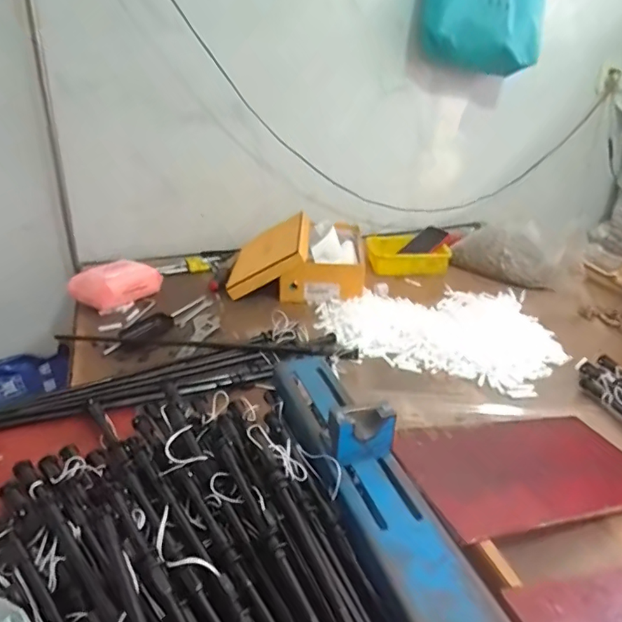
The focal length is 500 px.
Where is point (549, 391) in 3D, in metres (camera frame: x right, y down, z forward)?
(0.405, 0.137, 0.851)

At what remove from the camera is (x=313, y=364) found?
74.4 centimetres

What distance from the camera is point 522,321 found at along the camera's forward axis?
3.482 feet

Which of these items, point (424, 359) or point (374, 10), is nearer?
point (424, 359)

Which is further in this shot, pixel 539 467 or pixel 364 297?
pixel 364 297

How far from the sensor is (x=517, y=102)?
1.885 metres

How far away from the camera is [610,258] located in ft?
6.140

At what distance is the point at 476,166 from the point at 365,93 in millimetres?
654

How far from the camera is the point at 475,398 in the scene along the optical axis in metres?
0.847

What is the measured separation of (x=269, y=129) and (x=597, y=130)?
44.58 inches

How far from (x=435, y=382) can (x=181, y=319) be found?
54.1 cm

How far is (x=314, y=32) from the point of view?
1362 mm

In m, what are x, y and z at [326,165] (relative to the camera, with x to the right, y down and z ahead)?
(0.055, -0.511, 1.759)

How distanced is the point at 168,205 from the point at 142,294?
0.573 meters

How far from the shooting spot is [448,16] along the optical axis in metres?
1.296

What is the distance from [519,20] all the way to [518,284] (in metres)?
0.716

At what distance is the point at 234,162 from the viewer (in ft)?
5.299

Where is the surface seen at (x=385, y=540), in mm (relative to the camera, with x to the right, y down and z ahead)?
(72, 222, 483)

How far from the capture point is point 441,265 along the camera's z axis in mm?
1304

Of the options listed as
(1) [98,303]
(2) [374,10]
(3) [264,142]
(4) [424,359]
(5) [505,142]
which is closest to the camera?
(4) [424,359]

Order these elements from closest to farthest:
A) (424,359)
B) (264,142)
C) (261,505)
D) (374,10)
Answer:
(261,505) < (424,359) < (374,10) < (264,142)

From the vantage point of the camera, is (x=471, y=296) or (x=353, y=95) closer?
(x=471, y=296)

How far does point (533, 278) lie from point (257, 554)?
1060 mm
